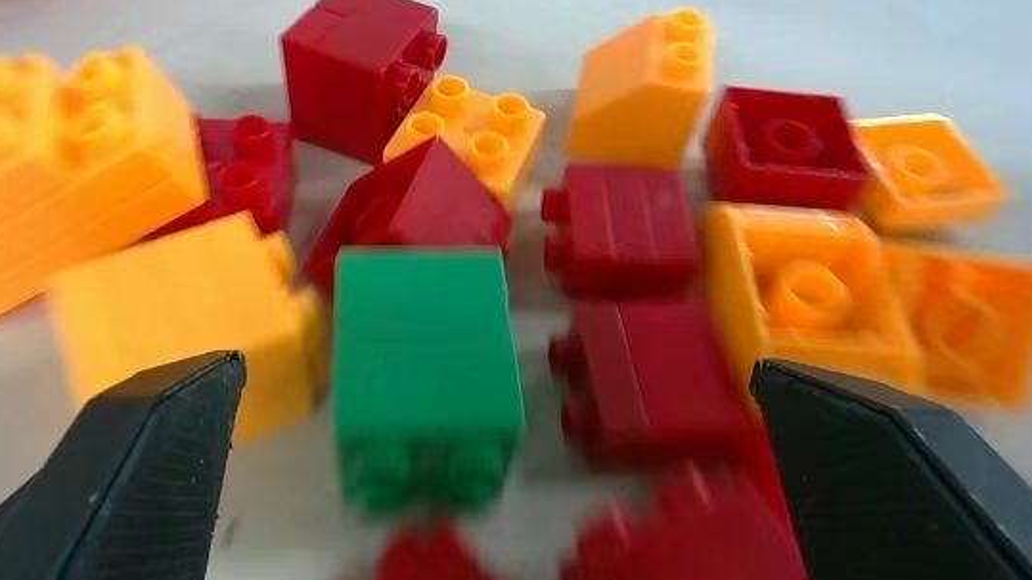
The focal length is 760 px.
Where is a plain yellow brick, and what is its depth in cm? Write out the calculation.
Pixel: (180, 318)
Endpoints: (69, 383), (318, 300)
Size in pixels = sqrt((318 - 69)^2 + (383 - 300)^2) = 262 px
Actual size ≈ 4.5 cm
Distance = focal length * actual size / size in pixels = 760 * 4.5 / 262 = 13.1 cm
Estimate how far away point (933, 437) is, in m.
0.070
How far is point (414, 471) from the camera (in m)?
0.130
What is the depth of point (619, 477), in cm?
14.8
